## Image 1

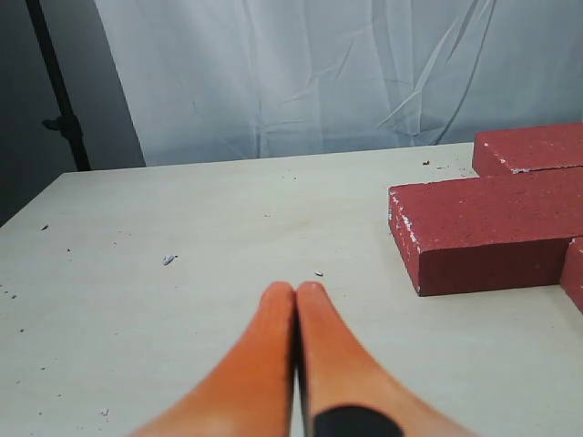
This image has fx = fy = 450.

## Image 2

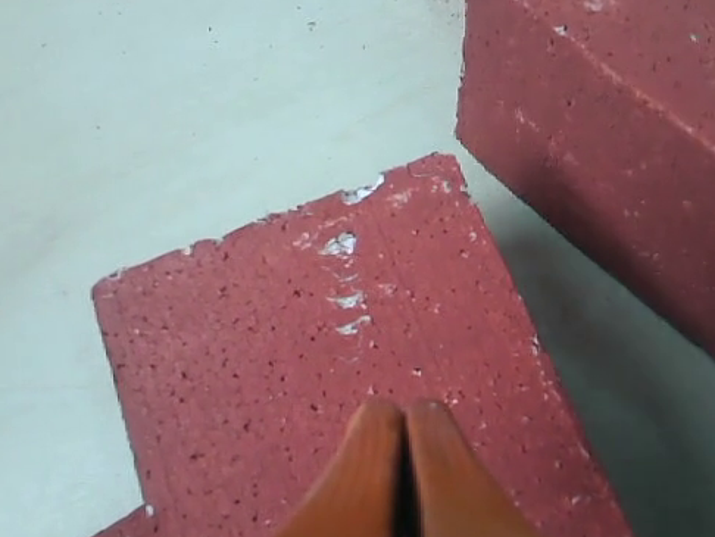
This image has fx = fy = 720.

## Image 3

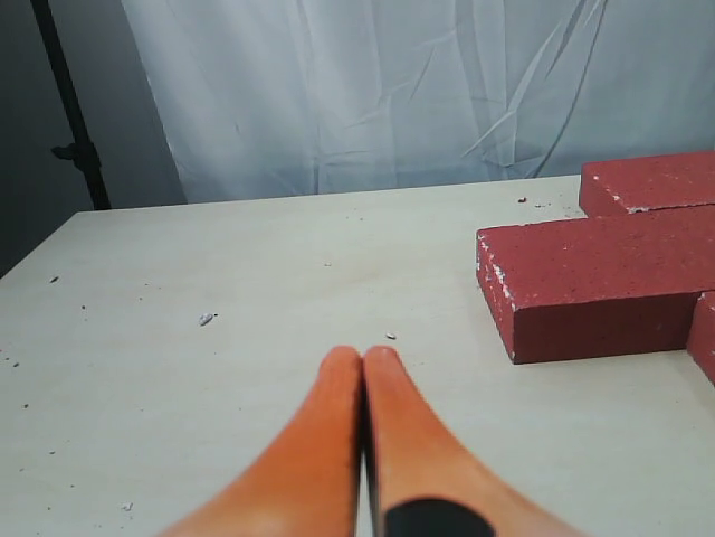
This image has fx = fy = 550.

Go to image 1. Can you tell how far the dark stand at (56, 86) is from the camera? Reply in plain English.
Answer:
Estimated at 72.9 centimetres.
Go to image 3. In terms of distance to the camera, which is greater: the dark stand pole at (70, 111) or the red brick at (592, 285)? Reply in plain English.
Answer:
The dark stand pole.
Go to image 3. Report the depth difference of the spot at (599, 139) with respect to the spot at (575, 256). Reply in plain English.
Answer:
By about 30.8 centimetres.
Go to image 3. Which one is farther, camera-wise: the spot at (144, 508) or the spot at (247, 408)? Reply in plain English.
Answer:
I think the spot at (247, 408).
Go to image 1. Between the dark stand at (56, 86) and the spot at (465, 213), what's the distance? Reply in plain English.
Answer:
About 65.1 centimetres, straight-line.
